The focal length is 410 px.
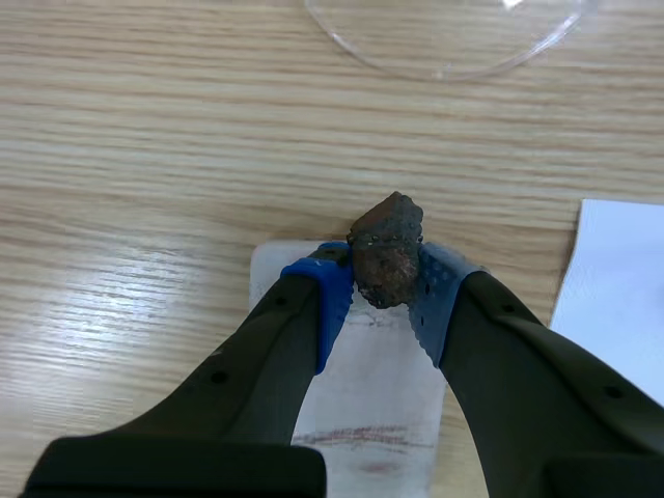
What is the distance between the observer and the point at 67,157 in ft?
0.430

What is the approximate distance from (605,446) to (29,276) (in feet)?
0.579

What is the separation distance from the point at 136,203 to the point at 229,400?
0.087m

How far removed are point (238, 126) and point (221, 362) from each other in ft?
0.237

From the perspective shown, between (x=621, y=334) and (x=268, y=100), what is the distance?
0.430ft

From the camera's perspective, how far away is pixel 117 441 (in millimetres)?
54

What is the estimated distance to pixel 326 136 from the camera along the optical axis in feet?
0.394

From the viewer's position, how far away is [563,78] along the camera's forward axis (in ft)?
0.355

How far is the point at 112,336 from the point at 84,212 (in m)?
0.047

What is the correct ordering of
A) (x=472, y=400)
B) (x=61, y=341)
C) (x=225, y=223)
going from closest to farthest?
(x=472, y=400) < (x=225, y=223) < (x=61, y=341)

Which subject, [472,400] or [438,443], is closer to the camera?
[472,400]

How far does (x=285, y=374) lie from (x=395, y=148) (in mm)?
70

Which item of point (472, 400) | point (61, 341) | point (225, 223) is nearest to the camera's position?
point (472, 400)

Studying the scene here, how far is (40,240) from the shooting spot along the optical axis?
0.465ft

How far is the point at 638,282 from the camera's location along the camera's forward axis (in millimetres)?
122

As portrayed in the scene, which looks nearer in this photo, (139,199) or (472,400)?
(472,400)

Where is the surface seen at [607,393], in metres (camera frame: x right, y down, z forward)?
(0.049, 0.025, 0.073)

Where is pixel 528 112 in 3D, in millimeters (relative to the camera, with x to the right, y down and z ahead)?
(53, -40, 112)

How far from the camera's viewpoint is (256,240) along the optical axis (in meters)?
0.132

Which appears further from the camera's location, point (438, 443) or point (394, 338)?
point (438, 443)

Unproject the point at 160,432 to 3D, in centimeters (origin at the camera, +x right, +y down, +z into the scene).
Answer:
(-2.9, 2.9, 6.7)

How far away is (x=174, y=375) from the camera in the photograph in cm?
15.2

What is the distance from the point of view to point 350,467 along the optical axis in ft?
0.463
